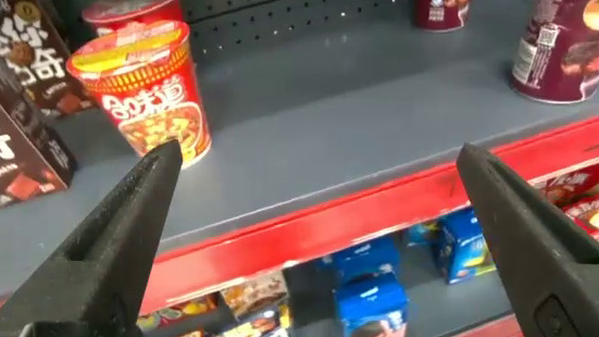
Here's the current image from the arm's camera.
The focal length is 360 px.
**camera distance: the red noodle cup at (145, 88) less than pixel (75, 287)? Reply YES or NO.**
NO

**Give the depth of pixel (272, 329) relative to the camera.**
Roughly 43.2 cm from the viewpoint.

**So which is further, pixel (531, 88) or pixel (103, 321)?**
Pixel (531, 88) is the farther one.

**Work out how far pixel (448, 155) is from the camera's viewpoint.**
Pixel (448, 155) sits about 27.9 cm away.

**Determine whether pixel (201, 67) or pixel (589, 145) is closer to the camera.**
Pixel (589, 145) is in front.

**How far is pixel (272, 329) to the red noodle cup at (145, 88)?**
roughly 31.9 cm

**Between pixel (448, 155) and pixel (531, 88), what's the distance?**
Just about 11.9 cm.

